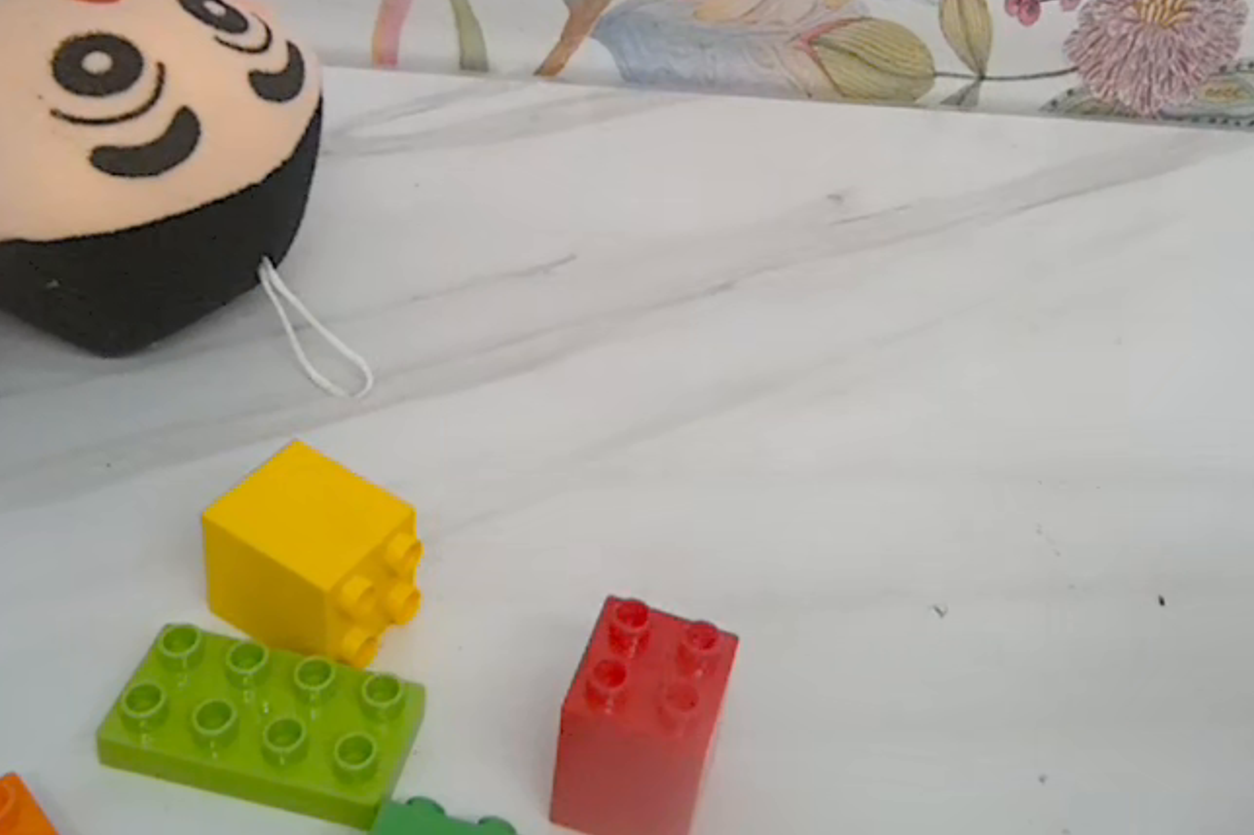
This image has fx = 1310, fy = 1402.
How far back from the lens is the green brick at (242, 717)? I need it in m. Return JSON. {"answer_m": 0.29}
